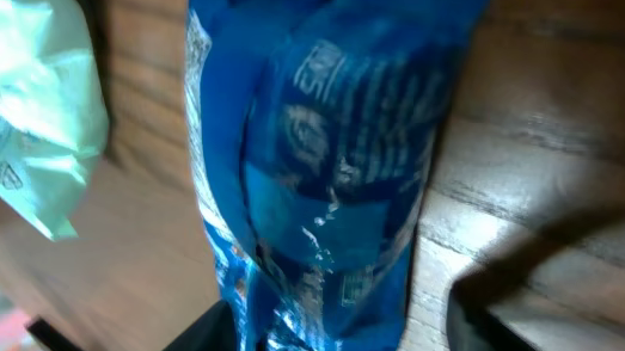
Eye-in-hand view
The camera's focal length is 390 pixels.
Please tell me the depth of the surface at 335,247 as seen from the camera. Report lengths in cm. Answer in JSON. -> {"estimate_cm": 6.7}
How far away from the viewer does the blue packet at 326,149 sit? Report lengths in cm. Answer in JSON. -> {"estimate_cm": 5.4}
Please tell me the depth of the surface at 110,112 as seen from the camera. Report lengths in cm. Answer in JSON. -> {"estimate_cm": 14.4}
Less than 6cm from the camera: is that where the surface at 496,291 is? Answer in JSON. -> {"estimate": false}
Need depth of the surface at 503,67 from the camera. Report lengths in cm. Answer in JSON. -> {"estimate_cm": 6.2}
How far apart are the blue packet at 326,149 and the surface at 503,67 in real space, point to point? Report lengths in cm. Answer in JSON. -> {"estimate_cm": 3.3}
